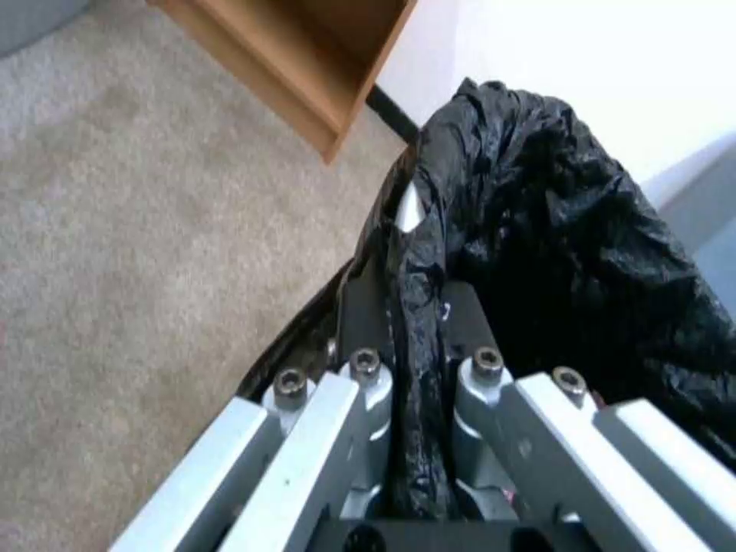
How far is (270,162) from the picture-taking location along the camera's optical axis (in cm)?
66.6

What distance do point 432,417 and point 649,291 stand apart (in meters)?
0.177

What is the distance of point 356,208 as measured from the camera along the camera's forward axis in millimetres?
761

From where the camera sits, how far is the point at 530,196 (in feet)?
0.641

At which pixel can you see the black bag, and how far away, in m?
(552, 231), 0.200 m

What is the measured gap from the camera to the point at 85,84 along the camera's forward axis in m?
0.506

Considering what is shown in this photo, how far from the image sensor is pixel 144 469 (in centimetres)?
34.5

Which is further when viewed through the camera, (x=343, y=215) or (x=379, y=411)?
(x=343, y=215)

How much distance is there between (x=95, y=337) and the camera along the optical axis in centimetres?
37.1

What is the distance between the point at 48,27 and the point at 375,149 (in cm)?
62.4

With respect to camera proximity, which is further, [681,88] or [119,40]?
[681,88]

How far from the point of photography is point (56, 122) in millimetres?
455

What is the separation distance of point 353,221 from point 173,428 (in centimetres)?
44.0

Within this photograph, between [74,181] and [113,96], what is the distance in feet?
0.472

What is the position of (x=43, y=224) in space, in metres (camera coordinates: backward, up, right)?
(-0.392, 0.040, -0.345)

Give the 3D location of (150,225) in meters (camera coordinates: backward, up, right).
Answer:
(-0.466, 0.046, -0.273)

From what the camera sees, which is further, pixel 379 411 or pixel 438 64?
pixel 438 64

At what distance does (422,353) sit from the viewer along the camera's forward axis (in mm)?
96
